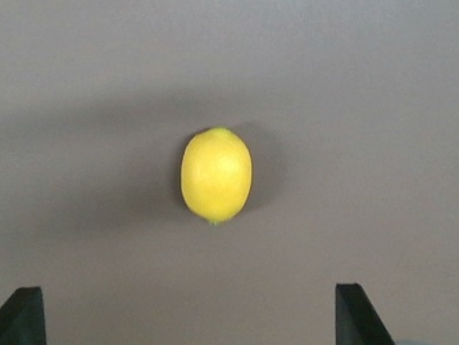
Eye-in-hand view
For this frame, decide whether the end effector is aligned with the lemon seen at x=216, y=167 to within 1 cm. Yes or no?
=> No
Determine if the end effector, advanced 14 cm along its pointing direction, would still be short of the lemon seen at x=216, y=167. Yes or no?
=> Yes
